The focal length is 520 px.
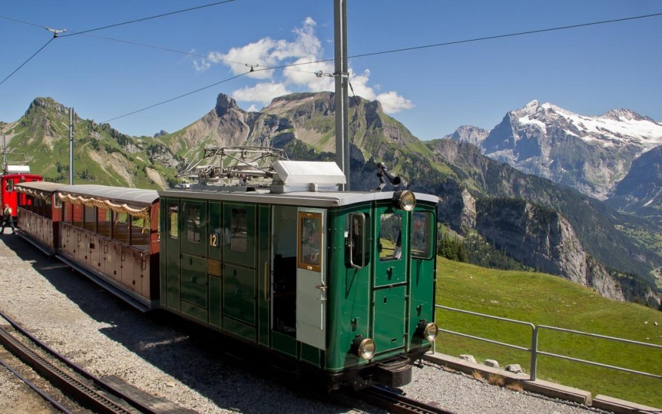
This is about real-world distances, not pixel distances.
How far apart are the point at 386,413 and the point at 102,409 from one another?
4912 millimetres

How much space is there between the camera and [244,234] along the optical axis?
1014cm

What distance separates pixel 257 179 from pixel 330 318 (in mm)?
5493

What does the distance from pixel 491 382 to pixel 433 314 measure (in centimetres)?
182

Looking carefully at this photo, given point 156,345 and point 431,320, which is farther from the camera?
point 156,345

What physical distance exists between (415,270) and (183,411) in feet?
15.6

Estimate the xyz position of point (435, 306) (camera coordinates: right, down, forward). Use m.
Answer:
(2.09, 1.99, 10.39)

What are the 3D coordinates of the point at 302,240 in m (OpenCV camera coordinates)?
(-0.49, 0.56, 8.76)

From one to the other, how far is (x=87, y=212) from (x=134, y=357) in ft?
36.5

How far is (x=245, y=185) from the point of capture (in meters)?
11.1

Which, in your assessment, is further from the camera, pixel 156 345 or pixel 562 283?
pixel 562 283

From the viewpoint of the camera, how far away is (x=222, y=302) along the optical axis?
1083 centimetres

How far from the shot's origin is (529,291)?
32.2m

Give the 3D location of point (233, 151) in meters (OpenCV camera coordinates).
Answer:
(-2.48, -1.41, 13.17)

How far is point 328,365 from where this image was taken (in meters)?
8.39

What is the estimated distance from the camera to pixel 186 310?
12180mm

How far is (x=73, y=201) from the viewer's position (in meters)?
20.4

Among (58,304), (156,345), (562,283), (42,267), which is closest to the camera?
(156,345)

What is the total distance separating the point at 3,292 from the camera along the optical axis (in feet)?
59.4

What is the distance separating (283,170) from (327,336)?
132 inches

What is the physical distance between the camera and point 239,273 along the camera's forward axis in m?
10.3

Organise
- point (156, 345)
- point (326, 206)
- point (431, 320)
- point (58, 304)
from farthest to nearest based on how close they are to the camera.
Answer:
point (58, 304)
point (156, 345)
point (431, 320)
point (326, 206)
